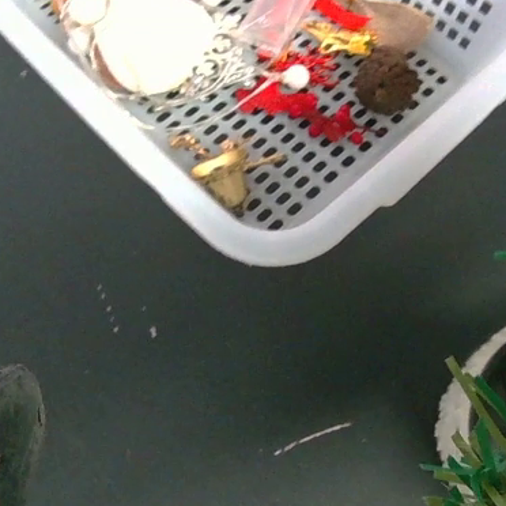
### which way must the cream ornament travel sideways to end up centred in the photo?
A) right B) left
A) right

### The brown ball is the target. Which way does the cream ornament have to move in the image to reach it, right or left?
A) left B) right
B) right

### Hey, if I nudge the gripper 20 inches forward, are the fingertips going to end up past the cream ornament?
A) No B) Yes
B) Yes

